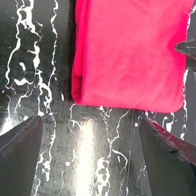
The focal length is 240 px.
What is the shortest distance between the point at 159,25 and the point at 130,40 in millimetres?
68

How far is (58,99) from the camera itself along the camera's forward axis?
33.9cm

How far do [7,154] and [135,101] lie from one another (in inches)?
11.70

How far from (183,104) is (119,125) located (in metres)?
0.163

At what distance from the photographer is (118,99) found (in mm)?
354

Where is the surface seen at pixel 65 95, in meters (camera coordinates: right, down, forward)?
(-0.047, -0.004, 0.344)

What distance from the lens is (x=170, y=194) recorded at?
3.73 inches

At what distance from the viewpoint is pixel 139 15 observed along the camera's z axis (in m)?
0.380

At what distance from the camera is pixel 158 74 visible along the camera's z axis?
39.6 cm

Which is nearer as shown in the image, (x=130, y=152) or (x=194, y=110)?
(x=130, y=152)

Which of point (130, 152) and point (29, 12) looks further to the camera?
point (130, 152)

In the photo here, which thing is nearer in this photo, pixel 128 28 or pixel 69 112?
pixel 69 112

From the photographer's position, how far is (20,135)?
106 mm

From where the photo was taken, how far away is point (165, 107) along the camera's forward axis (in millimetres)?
407

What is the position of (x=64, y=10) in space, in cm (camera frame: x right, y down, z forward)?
(-4.9, -12.6, 34.3)

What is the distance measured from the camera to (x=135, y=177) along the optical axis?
0.412 metres

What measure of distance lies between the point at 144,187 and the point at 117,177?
64 mm
